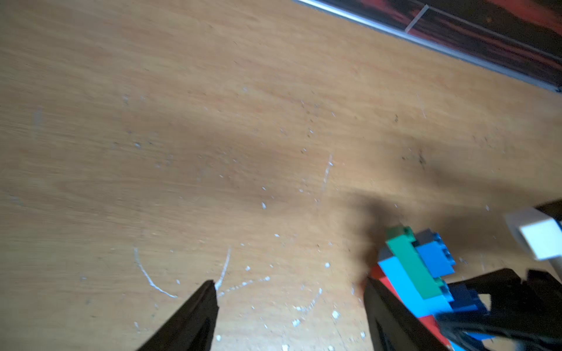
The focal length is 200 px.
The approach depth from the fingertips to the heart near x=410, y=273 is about three inches.
